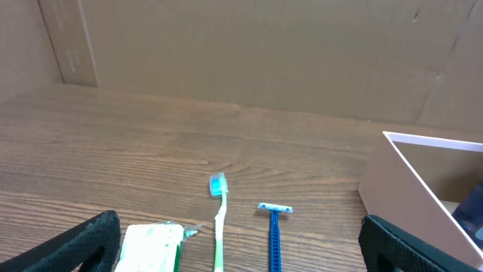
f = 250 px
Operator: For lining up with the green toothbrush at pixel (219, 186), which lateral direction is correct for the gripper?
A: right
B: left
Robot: B
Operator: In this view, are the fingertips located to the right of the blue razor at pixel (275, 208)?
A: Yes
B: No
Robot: B
